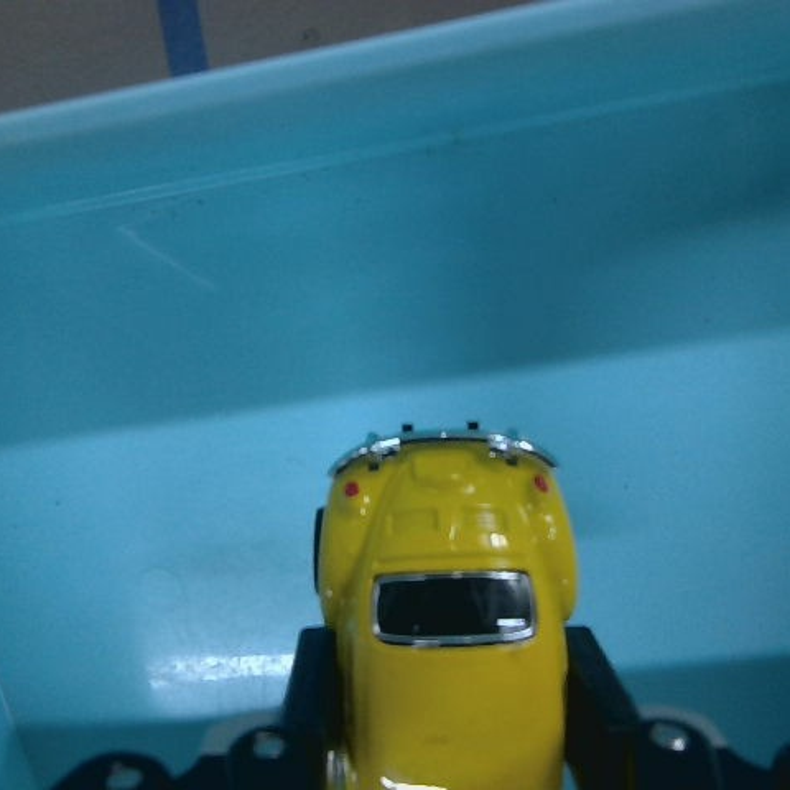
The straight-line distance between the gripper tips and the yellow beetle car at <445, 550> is 4.8 cm.
